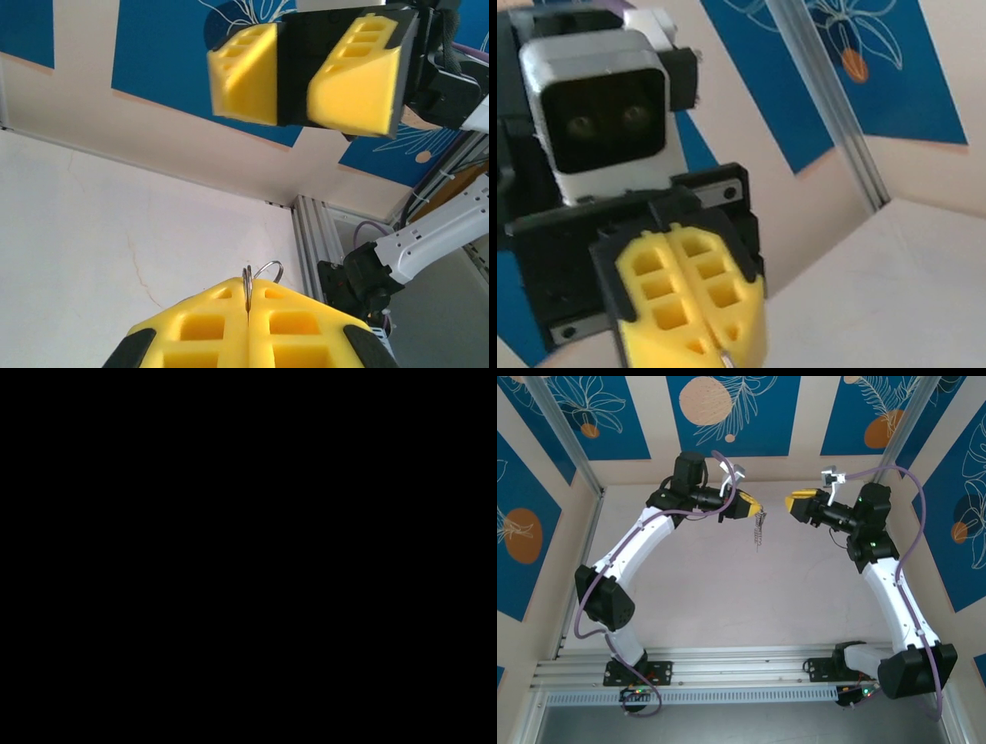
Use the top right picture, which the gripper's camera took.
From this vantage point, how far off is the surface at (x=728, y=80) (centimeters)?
86.4 centimeters.
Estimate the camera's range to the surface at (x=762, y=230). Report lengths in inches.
36.4 inches.
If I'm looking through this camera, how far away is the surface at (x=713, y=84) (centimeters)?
85.6 centimeters.
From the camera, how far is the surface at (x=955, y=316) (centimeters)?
62.1 centimeters.
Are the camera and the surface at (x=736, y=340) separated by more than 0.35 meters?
No.
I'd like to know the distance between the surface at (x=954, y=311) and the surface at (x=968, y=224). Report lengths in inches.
7.3 inches.
